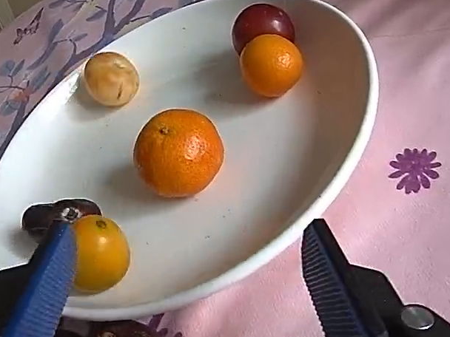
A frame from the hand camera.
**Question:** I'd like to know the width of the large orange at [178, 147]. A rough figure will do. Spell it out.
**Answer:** forty-four millimetres

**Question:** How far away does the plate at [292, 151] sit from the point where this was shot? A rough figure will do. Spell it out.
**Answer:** two hundred thirty-six millimetres

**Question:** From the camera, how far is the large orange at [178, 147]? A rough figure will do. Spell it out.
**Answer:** two hundred twenty-eight millimetres

